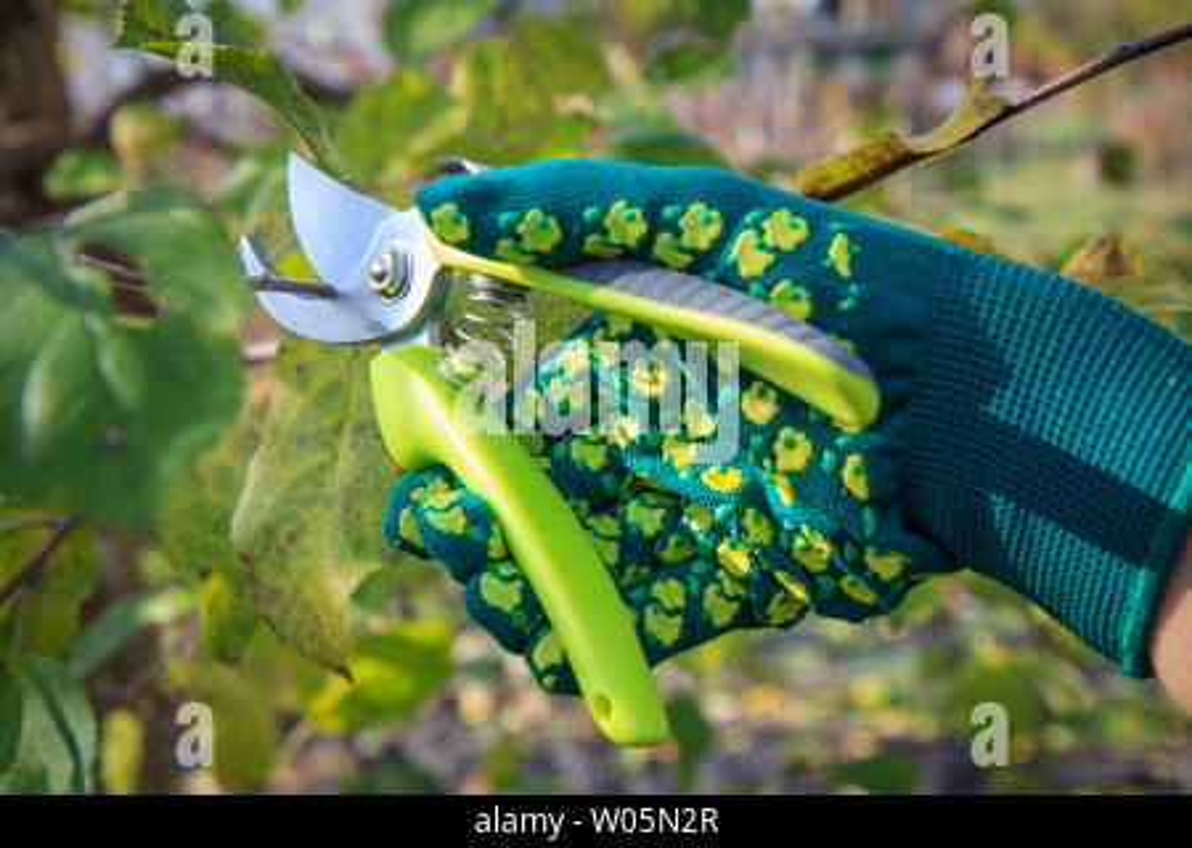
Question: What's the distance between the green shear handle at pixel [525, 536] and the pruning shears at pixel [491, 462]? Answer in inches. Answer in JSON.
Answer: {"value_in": 1.0}

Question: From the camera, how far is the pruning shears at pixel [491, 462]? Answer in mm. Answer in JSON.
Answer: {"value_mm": 426}

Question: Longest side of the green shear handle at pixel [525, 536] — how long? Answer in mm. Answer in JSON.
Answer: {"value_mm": 131}

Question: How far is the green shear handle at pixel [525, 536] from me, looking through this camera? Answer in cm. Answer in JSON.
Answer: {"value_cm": 41.6}

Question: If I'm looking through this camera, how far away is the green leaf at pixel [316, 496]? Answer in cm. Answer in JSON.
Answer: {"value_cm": 47.0}

